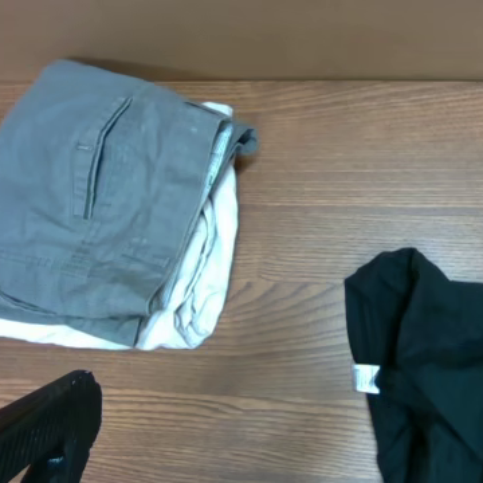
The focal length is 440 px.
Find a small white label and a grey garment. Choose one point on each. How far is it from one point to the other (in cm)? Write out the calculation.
Small white label: at (365, 370), depth ≈ 44.1 cm
Grey garment: at (52, 250), depth ≈ 39.4 cm
Offset across the image ≈ 31.5 cm
Depth offset = 44.1 - 39.4 = 4.7 cm
Distance = sqrt(offset across the image^2 + depth offset^2) = sqrt(31.5^2 + 4.7^2) = 31.8 cm
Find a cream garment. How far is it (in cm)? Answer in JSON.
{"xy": [180, 326], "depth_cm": 44.7}
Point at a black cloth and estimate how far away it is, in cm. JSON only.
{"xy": [460, 340], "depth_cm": 43.2}
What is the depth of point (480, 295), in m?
0.45
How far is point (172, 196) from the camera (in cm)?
41.3
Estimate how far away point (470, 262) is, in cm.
47.6
